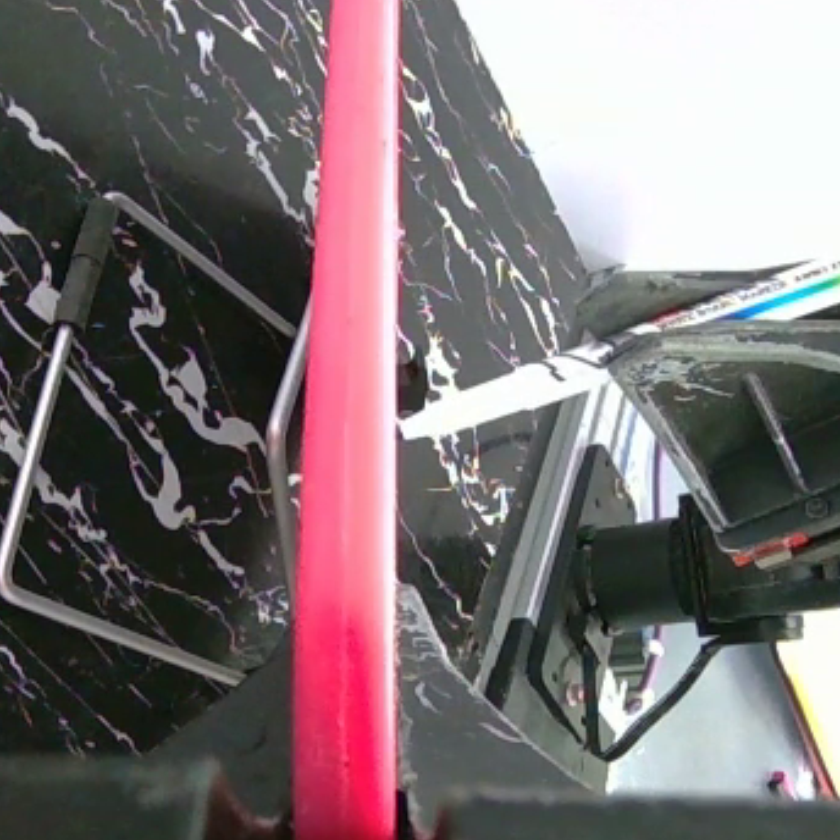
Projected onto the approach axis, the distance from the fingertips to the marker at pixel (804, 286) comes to 0.087 m.
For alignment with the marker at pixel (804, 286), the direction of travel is right.
